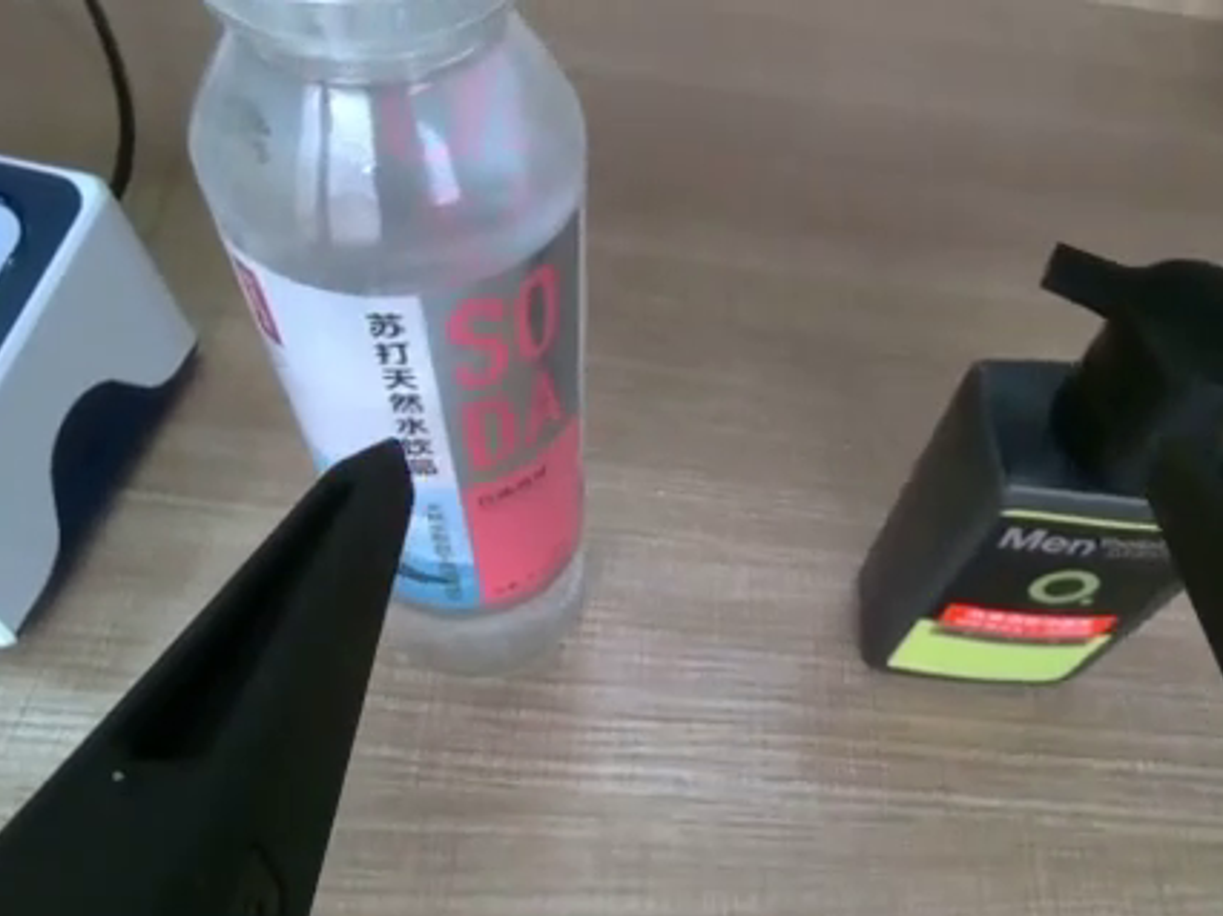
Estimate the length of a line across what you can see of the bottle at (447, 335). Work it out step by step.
Actual span ≈ 5.2 cm
Opposite edges: (262, 335), (581, 335)
Apparent span = 581 − 262 = 319 px
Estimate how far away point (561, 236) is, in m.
0.145
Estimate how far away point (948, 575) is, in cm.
21.3
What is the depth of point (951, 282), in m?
0.354
